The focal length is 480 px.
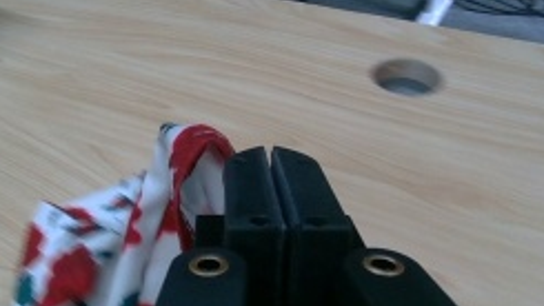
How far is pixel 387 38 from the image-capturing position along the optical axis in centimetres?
41.0

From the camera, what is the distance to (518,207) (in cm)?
27.3

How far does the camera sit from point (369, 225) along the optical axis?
264 millimetres

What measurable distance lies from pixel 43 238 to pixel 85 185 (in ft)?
0.282

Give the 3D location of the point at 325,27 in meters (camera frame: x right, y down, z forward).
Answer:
(0.045, -0.108, 0.428)

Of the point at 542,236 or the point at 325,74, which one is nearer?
the point at 542,236

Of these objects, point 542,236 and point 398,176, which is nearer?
point 542,236

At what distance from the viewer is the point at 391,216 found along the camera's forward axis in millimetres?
268

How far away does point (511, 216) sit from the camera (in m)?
0.268

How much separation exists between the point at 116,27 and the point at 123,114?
0.139 metres

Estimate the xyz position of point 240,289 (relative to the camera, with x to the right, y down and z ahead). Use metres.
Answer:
(-0.004, 0.019, 0.067)

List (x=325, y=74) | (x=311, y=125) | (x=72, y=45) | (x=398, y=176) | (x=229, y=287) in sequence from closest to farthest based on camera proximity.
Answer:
1. (x=229, y=287)
2. (x=398, y=176)
3. (x=311, y=125)
4. (x=325, y=74)
5. (x=72, y=45)

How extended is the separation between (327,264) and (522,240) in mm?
213

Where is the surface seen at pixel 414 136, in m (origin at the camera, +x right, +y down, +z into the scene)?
(0.089, -0.010, 0.318)

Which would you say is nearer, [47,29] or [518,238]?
[518,238]

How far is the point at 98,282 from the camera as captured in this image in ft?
0.653

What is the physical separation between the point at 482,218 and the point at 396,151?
0.210 feet

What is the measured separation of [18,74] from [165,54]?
12.3 centimetres

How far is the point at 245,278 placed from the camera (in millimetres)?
70

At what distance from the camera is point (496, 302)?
0.752 feet

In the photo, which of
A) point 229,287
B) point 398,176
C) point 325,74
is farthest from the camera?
point 325,74

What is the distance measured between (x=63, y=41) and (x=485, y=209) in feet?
1.191

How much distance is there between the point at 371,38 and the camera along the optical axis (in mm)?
411
